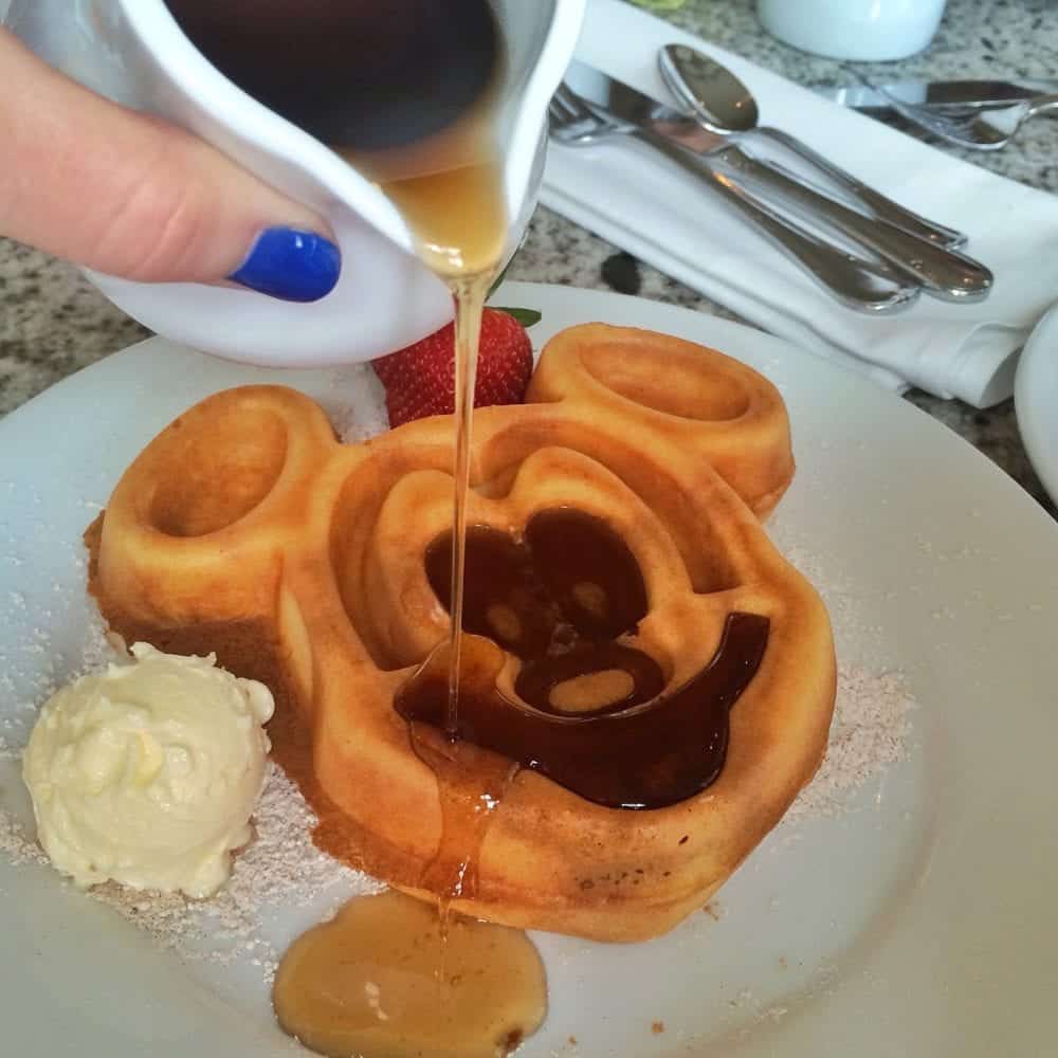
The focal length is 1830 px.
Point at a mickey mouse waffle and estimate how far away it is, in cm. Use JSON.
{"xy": [559, 625], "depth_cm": 38.7}
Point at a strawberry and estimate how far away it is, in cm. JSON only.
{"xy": [436, 370], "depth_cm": 43.3}
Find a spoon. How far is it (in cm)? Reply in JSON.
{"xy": [743, 116], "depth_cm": 55.2}
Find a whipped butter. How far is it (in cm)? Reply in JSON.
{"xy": [149, 772], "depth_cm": 36.7}
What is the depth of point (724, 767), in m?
0.368
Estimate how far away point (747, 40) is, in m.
0.635
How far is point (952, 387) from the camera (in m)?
0.475
